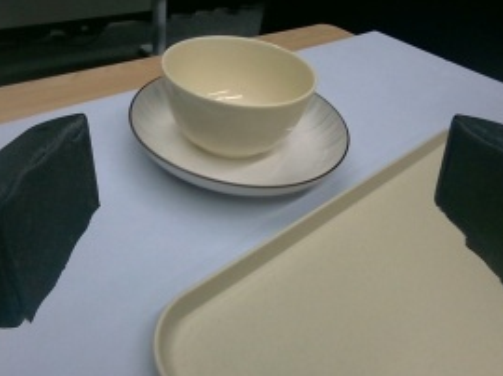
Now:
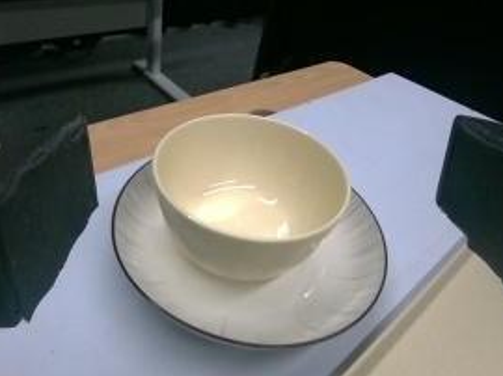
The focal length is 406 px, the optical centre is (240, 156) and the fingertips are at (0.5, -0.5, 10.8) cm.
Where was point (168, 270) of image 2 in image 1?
[177, 154]
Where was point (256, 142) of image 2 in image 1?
[245, 58]
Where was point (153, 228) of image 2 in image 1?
[163, 126]
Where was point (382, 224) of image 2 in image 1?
[348, 124]
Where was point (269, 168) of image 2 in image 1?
[256, 79]
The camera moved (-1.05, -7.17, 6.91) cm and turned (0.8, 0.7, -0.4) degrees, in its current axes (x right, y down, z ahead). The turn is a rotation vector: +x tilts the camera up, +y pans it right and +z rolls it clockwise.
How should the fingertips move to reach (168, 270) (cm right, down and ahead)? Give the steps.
Match in image 1: (177, 154)
Lens distortion: small
Without the rotation = (177, 154) rotated by (-0.8, -0.7, 0.4) degrees = (172, 159)
Disparity in y = 159 - 270 = -111 px
Pixels from centre = 159 - 156 = 3 px
Depth = (focal length * move down - pixels from centre * move ahead) / disparity = (406 * (-7.17) - 3 * 6.91) / (-111) = (-2911.02 - 20.73) / (-111) = -2931.75 / (-111) = 26.4 cm
Right of the camera = (x - centre x) * depth / focal length = (168 - 240) * 26.4 / 406 = -4.7 cm
Down from the camera = (y - centre y) * depth / focal length = (270 - 156) * 26.4 / 406 = 7.4 cm
From the fingertips = (right, down, depth) - fingertips = (-4.7, 7.4, 26.4) - (0.5, -0.5, 10.8) = (-5.2, 7.9, 15.6) cm
Between the fingers? no
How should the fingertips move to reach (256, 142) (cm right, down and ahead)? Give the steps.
Match in image 1: (245, 58)
Lens distortion: small
Without the rotation = (245, 58) rotated by (-0.8, -0.7, 0.4) degrees = (241, 64)
Disparity in y = 64 - 142 = -78 px
Pixels from centre = 64 - 156 = -92 px
Depth = (focal length * move down - pixels from centre * move ahead) / disparity = (406 * (-7.17) - (-92) * 6.91) / (-78) = (-2911.02 - (-635.72)) / (-78) = -2275.3 / (-78) = 29.2 cm
Right of the camera = (x - centre x) * depth / focal length = (256 - 240) * 29.2 / 406 = 1.2 cm
Down from the camera = (y - centre y) * depth / focal length = (142 - 156) * 29.2 / 406 = -1.0 cm
From the fingertips = (right, down, depth) - fingertips = (1.2, -1.0, 29.2) - (0.5, -0.5, 10.8) = (0.7, -0.5, 18.4) cm
Between the fingers? no
